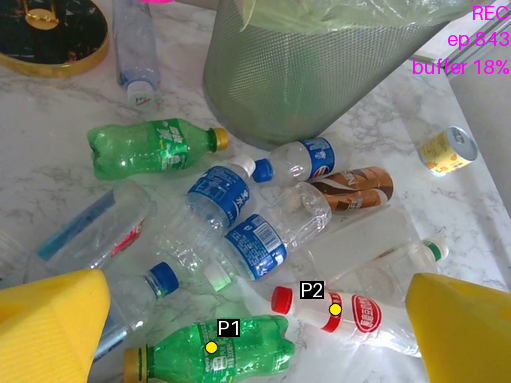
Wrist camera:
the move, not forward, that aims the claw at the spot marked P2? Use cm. right 8.9 cm / down 22.4 cm
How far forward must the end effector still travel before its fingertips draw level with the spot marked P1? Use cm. around 10.6 cm
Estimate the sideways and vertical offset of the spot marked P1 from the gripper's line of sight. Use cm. left 4.1 cm / down 19.1 cm
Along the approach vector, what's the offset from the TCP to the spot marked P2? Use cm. around 17.7 cm
